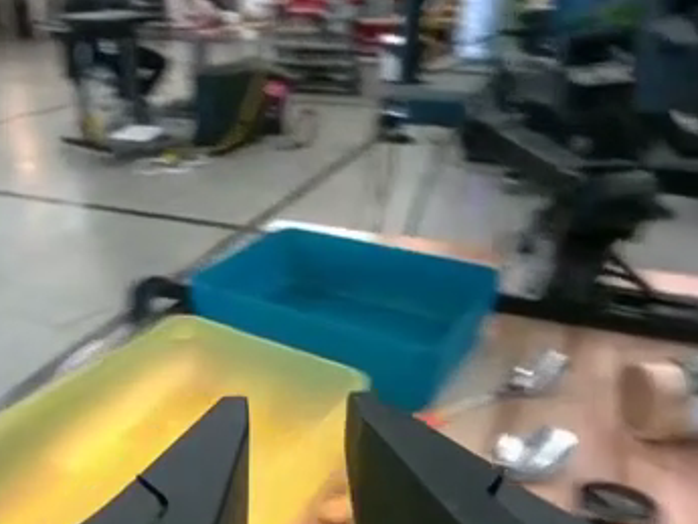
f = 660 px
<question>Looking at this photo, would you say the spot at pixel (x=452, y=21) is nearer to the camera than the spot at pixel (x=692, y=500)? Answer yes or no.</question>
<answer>No</answer>
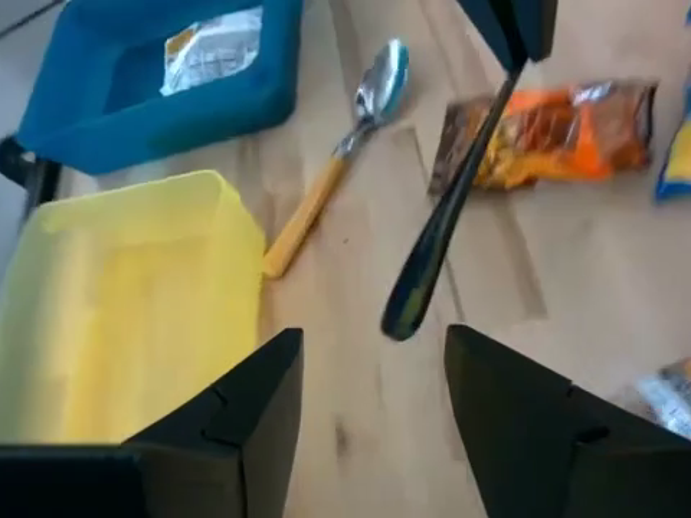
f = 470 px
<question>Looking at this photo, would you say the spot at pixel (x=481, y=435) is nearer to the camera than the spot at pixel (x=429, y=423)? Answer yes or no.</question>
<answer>Yes</answer>
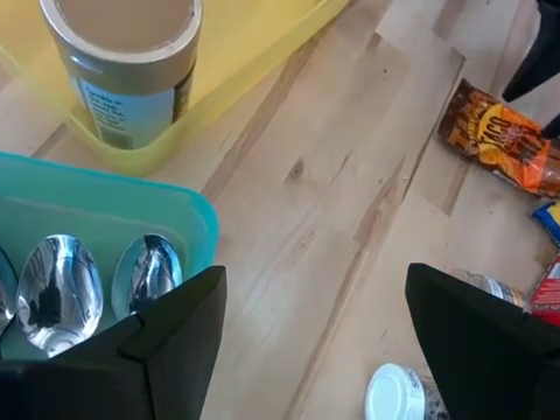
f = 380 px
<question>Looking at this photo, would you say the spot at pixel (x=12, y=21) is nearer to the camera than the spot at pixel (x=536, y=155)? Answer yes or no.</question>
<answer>Yes</answer>
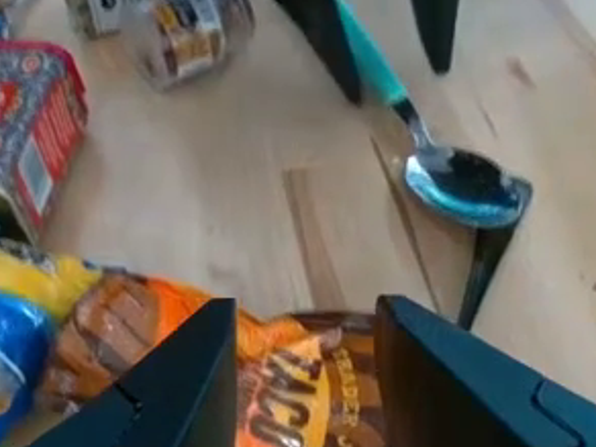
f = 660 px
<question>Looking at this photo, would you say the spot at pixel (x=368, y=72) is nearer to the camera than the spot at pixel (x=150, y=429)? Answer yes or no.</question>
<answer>No</answer>
